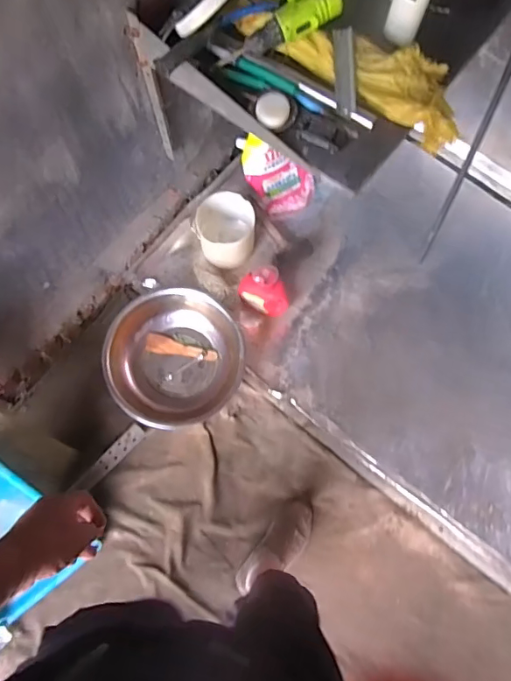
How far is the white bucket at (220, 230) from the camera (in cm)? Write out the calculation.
Opposite edges: (224, 191), (224, 269)
Actual size ≈ 22.2 cm
Size in the image = 269 - 191 = 78 px
Focal length ≈ 490 px
Depth = focal length × actual size / size in the image = 490 × 22.2 / 78 = 139.5 cm
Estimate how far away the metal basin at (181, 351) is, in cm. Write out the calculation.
Opposite edges: (101, 359), (244, 359)
Actual size ≈ 38.8 cm
Size in the image = 244 - 101 = 143 px
Depth = focal length × actual size / size in the image = 490 × 38.8 / 143 = 133.0 cm
